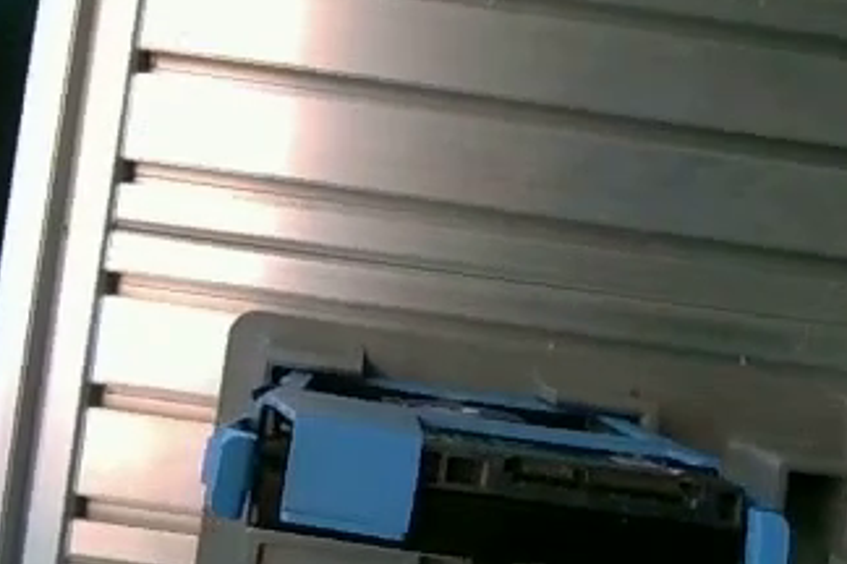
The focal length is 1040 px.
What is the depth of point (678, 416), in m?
0.359
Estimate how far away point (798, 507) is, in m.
0.338
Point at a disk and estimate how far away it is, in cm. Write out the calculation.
Location: (498, 500)
Endpoints: (213, 438), (784, 524)
Size in pixels = √((784 − 213)² + (524 − 438)²) = 577 px
Actual size ≈ 11.2 cm
Depth = focal length × actual size ÷ size in pixels = 1040 × 11.2 ÷ 577 = 20.2 cm
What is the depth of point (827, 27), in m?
0.369
